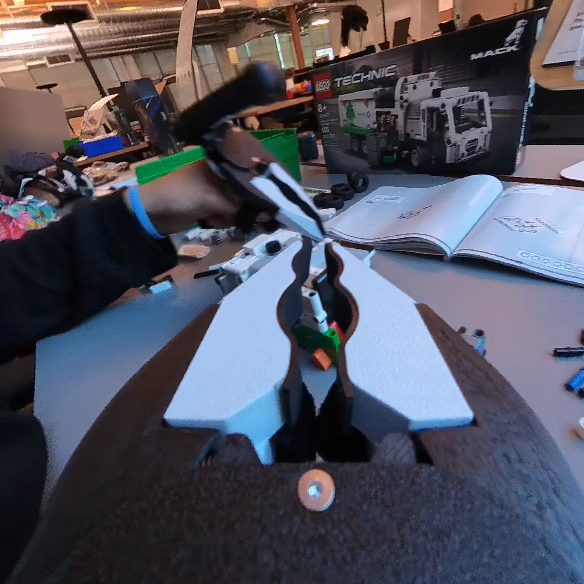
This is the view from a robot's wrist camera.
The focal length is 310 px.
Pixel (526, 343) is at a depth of 0.20 m.
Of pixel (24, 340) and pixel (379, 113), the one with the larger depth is pixel (379, 113).
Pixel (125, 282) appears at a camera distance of 0.37 m.
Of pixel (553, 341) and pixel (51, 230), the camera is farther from pixel (51, 230).
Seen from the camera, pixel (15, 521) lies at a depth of 0.20 m.
